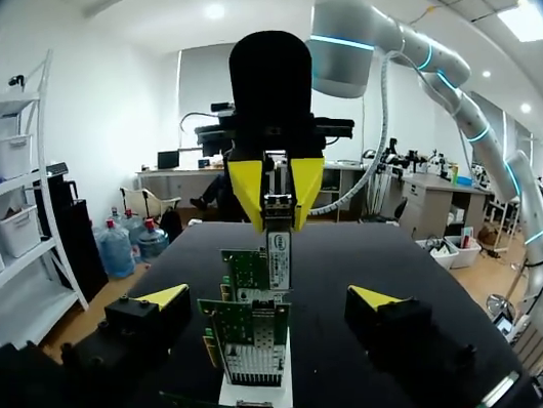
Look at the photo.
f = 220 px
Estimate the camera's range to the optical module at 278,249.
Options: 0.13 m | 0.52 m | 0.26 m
0.13 m
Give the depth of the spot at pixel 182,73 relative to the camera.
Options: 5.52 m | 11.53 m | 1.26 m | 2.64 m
2.64 m
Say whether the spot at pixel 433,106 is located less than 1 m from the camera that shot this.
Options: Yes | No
No
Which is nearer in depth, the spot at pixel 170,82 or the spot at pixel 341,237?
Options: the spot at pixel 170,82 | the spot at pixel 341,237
the spot at pixel 341,237
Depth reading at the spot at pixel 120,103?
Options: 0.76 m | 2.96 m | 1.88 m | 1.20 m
1.88 m
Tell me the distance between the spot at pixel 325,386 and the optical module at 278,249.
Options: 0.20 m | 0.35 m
0.20 m
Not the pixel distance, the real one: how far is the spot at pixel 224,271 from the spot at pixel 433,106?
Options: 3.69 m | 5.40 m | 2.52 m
3.69 m
